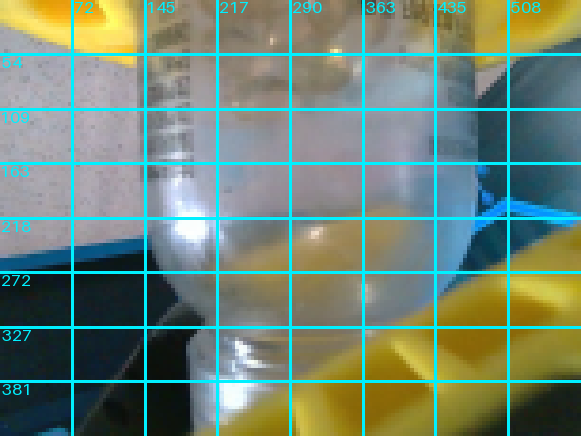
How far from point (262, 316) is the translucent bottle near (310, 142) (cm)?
about 2.5cm
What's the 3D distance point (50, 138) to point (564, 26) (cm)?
about 41.0cm
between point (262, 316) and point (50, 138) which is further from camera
point (50, 138)
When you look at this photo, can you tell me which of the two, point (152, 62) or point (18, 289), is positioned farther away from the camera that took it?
point (18, 289)
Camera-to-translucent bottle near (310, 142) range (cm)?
about 5.1cm
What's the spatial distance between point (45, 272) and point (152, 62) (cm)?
about 62.9cm
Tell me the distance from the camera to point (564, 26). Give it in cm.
about 6.4cm
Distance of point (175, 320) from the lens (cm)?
about 12.1cm
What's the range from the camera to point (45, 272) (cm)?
about 59.7cm
